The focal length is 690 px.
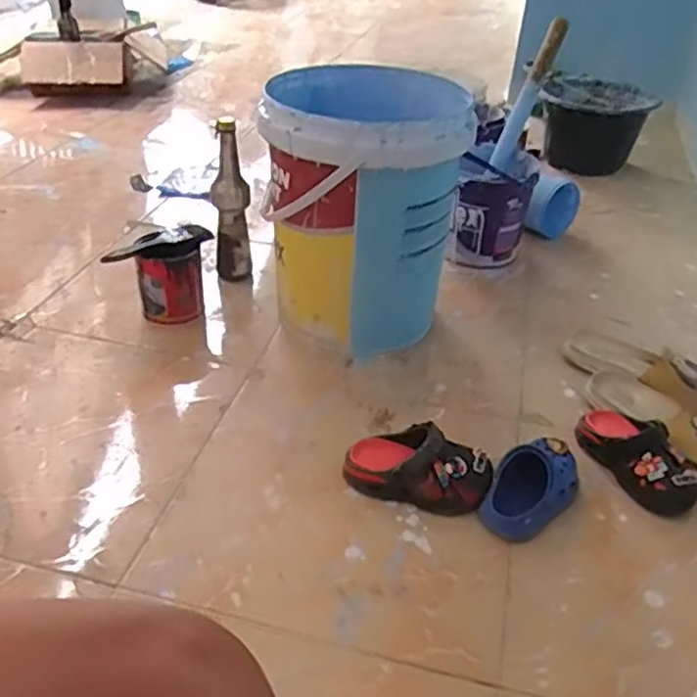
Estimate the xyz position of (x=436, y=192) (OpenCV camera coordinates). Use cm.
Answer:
(12.2, -21.8, 96.9)

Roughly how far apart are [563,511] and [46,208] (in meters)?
1.24

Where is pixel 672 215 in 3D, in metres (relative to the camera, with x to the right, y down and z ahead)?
(0.741, -0.304, 1.589)

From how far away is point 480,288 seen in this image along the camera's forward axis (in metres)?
1.30

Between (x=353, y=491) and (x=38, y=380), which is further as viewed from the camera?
(x=38, y=380)

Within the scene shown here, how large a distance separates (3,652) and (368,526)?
0.67 m

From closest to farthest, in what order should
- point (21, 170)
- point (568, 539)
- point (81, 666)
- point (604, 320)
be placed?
point (81, 666) → point (568, 539) → point (604, 320) → point (21, 170)

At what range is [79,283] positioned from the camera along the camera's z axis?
1.24 metres

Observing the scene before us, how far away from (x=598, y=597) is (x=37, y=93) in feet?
6.52

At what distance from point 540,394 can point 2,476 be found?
0.74 m

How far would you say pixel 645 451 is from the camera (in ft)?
2.79

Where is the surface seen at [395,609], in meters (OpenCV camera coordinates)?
(0.050, 0.274, 0.729)

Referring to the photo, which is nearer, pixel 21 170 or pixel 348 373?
pixel 348 373

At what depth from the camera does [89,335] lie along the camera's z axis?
1.12 metres

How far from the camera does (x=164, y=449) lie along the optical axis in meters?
0.91

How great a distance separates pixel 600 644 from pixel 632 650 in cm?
3.1

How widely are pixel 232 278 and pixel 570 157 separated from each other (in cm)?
101.4

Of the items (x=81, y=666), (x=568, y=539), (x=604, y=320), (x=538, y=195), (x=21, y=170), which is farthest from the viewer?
(x=21, y=170)

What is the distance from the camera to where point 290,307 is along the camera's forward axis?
44.39 inches

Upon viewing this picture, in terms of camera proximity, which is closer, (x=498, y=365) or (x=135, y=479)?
(x=135, y=479)

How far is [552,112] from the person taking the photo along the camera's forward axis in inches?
68.98

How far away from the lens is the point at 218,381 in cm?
103.6

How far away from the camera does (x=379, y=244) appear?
38.65 inches
